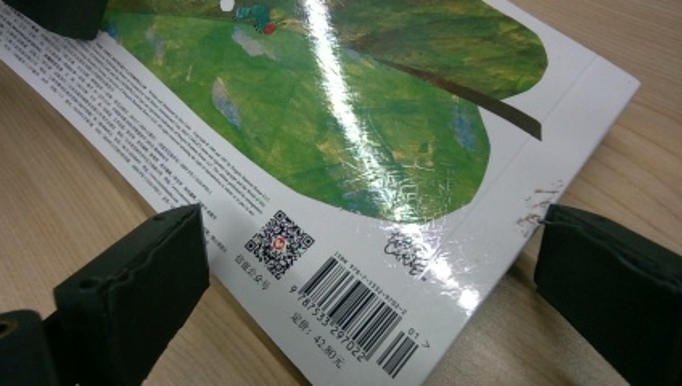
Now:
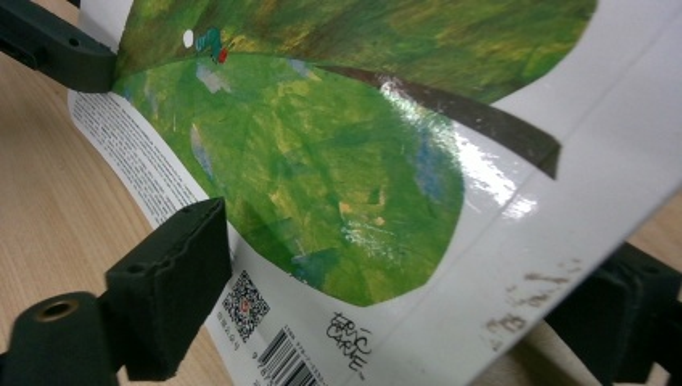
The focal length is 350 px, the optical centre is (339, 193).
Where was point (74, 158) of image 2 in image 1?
[49, 128]
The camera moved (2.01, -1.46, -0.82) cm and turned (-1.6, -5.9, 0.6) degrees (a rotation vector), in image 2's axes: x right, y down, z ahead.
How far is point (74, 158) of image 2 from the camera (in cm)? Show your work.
Match in image 1: (49, 128)
Lens distortion: small
Without the rotation = (49, 128) rotated by (1.6, 5.9, -0.6) degrees = (103, 126)
Shift in y = 126 − 158 = -32 px
Pixels from centre = 126 − 193 = -67 px
Depth = (focal length × move down − pixels from centre × move ahead) ÷ shift = (350 × (-1.46) − (-67) × (-0.82)) ÷ (-32) = (-511 − 54.94) ÷ (-32) = -565.94 ÷ (-32) = 17.7 cm
